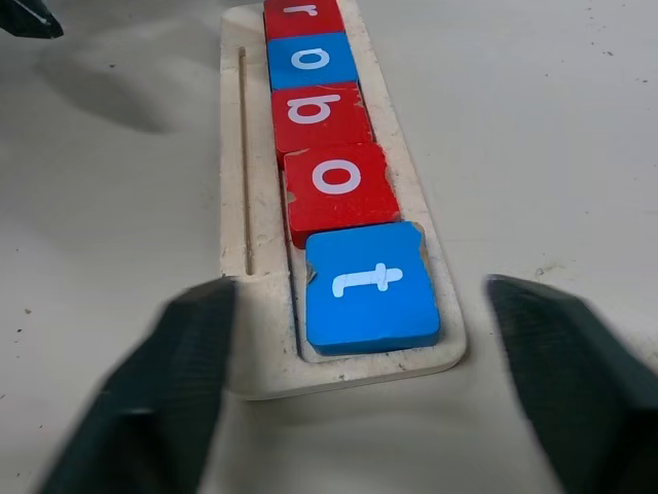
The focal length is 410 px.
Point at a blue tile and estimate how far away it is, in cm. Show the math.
Location: (371, 303)
Opposite edges: (307, 298), (431, 281)
Apparent size = √((431 − 307)² + (298 − 281)²) = 125 px
Actual size ≈ 3.0 cm
Distance = focal length × actual size / apparent size = 410 × 3.0 / 125 = 9.8 cm
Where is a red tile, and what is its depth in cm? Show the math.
Location: (339, 189)
Opposite edges: (288, 203), (385, 176)
Apparent size = √((385 − 288)² + (203 − 176)²) = 101 px
Actual size ≈ 2.9 cm
Distance = focal length × actual size / apparent size = 410 × 2.9 / 101 = 11.8 cm
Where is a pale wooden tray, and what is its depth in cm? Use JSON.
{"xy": [278, 364], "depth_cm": 9.6}
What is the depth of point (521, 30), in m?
0.17
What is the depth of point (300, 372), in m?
0.10
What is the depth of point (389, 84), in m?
0.15
